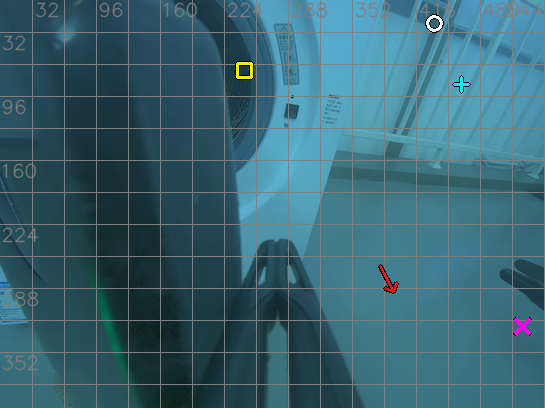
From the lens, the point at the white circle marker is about 48.1 inches away.
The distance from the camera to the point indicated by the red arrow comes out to 30.7 inches.
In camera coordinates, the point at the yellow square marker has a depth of 15.8 inches.
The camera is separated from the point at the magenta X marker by 29.2 inches.
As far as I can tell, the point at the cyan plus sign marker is 53.6 inches from the camera.
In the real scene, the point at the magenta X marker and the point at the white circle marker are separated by 50.2 inches, point to point.
